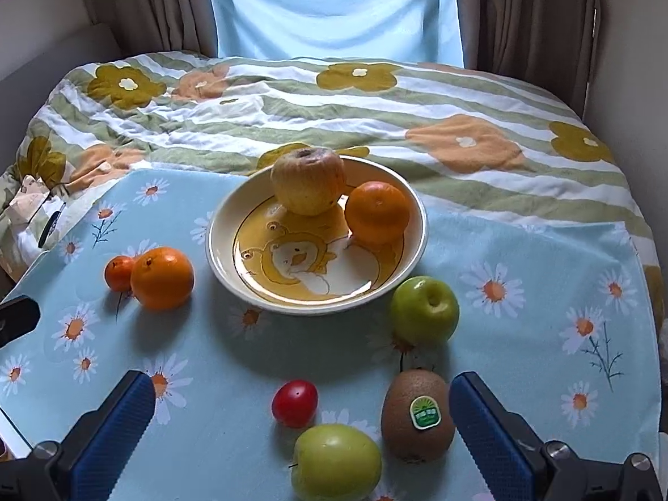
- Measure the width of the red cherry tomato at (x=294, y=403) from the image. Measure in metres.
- roughly 0.030 metres
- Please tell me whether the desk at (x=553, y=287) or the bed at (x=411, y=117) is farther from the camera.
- The bed, I'd say.
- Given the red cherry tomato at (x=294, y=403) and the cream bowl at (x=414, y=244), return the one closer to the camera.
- It looks like the red cherry tomato is nearer.
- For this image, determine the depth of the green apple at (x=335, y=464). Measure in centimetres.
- Depth: 16.8 centimetres.
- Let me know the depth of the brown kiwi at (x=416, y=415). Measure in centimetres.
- The brown kiwi at (x=416, y=415) sits about 18.9 centimetres away.
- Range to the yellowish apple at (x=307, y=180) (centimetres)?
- Depth: 30.0 centimetres.
